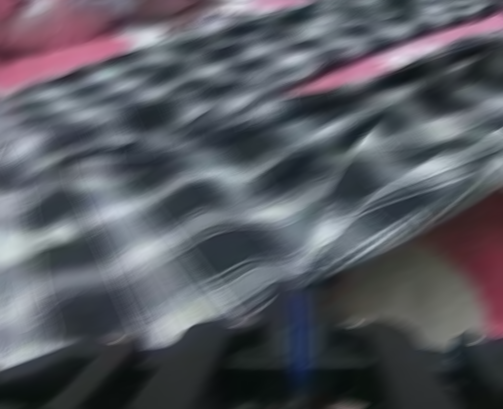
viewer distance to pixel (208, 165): 32.1 centimeters
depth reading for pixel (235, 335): 10.3 centimeters
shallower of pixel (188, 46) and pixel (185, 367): Pixel (185, 367)
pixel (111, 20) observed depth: 67.4 centimeters
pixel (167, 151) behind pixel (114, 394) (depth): 26.2 centimeters
